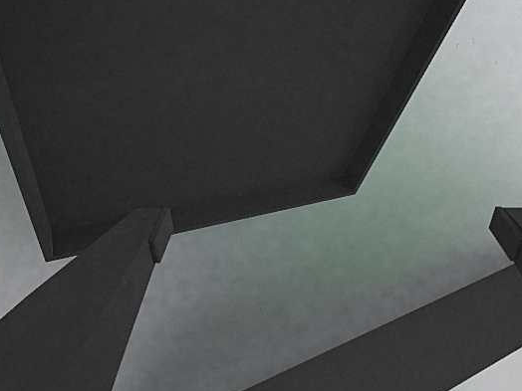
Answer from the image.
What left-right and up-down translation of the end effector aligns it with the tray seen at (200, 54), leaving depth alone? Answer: Left 5.9 cm and up 2.7 cm.
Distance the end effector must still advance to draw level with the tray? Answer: About 9.9 cm.
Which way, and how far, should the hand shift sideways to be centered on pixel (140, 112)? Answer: Left 9.4 cm.
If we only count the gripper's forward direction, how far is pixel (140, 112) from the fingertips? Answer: About 9.5 cm.
